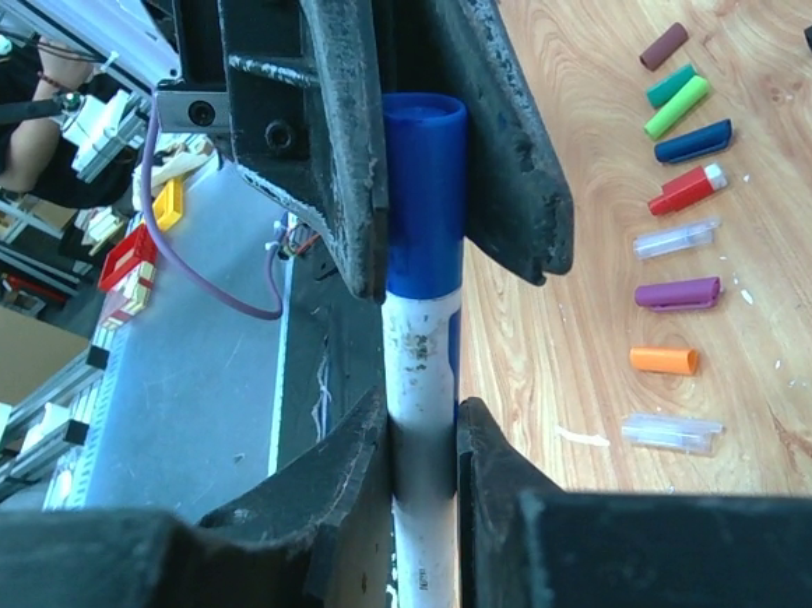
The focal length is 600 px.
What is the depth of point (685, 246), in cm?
31.8
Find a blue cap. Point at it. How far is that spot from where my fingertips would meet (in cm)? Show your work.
Where the fingertips would meet: pixel (427, 404), depth ≈ 14.9 cm
Blue cap: pixel (424, 183), depth ≈ 9.1 cm
Ahead = object depth - fingertip depth = 9.1 - 14.9 = -5.8 cm
Right of the fingertips ≈ 0.2 cm
Down from the fingertips ≈ -4.0 cm
Total distance = √(ahead² + right² + down²) = √((-5.8)² + 0.2² + (-4.0)²) = 7.0 cm
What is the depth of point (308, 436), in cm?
45.6
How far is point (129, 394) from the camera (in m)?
0.711
